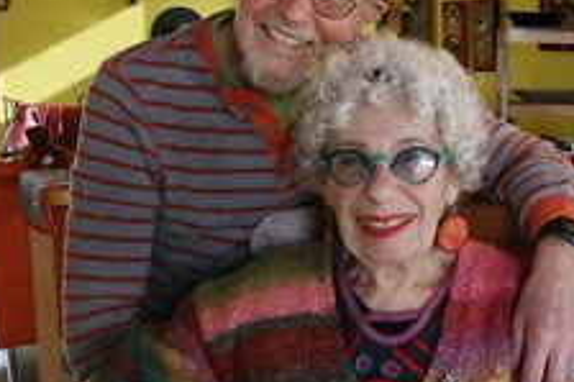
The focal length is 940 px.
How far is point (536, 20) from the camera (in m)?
3.417
